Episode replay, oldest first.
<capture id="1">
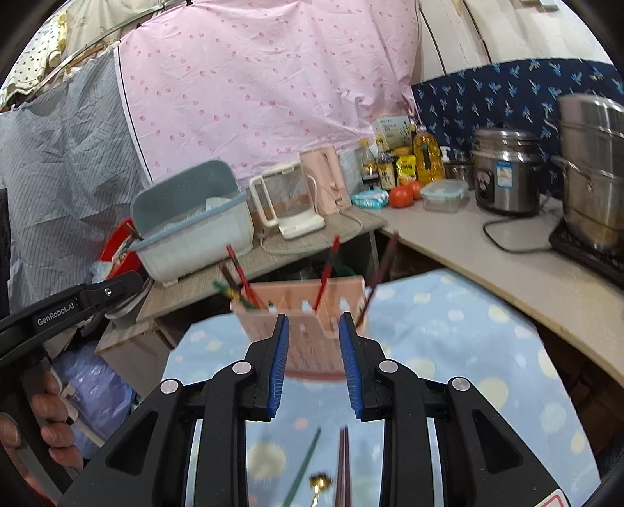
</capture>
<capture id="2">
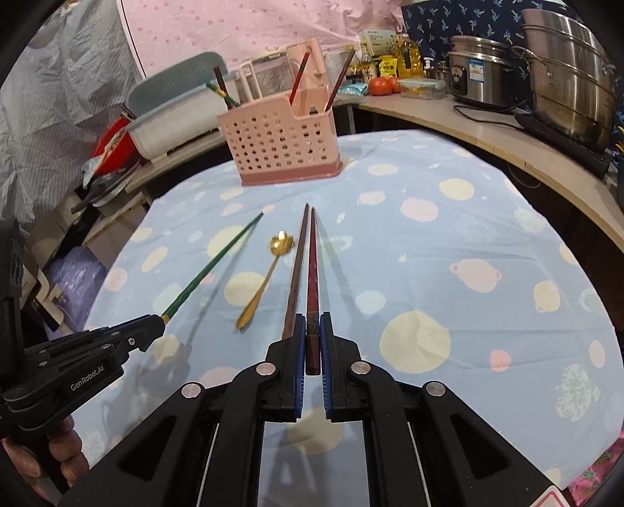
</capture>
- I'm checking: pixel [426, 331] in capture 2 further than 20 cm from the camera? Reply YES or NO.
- NO
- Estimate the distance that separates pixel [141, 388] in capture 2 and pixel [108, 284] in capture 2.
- It comes to 22.3 cm.
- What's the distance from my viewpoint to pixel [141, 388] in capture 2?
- 16.8 cm.
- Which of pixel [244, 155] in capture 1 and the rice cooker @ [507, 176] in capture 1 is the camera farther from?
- Looks like pixel [244, 155] in capture 1.
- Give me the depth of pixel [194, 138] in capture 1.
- Maybe 75.1 cm.
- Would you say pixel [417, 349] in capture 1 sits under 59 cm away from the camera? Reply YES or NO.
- YES
